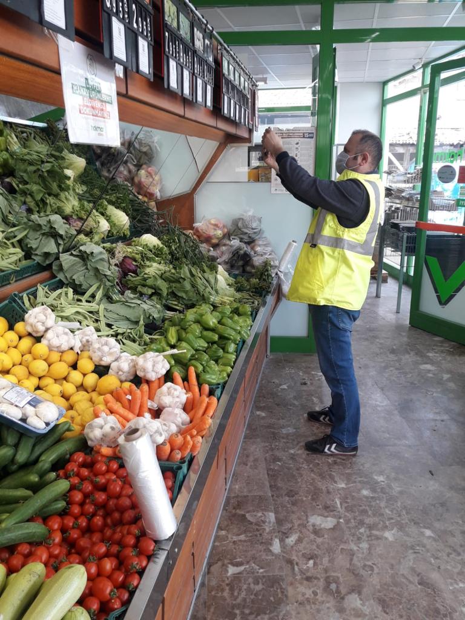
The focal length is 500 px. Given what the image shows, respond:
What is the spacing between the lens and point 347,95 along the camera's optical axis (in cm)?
1312

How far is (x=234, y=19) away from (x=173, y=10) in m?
4.74

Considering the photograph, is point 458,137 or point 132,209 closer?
point 132,209

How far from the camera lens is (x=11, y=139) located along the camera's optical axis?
9.22ft

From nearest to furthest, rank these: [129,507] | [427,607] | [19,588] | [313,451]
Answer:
1. [19,588]
2. [129,507]
3. [427,607]
4. [313,451]

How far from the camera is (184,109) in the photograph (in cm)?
253

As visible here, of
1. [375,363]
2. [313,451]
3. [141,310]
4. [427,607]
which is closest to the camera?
[427,607]

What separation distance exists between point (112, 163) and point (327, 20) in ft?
8.28

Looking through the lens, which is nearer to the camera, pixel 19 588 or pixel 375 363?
pixel 19 588

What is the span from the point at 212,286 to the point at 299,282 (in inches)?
25.4

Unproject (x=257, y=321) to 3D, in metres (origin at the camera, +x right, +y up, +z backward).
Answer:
(0.16, -0.08, -3.26)

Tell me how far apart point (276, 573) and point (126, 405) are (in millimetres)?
1147

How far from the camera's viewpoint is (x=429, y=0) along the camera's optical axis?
465cm

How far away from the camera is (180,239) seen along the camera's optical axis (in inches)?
151

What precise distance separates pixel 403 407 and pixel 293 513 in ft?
5.57

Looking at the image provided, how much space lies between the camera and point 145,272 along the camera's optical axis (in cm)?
313

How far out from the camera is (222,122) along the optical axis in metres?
3.49

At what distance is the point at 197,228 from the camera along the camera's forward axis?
484cm

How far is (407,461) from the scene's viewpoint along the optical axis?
3332mm

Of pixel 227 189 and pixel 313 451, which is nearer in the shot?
pixel 313 451

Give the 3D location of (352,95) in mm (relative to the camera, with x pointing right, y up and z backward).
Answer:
(3135, 5626, -13109)

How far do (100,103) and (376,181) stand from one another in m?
1.93

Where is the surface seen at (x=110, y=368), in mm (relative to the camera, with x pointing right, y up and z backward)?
(-543, -260, -2227)
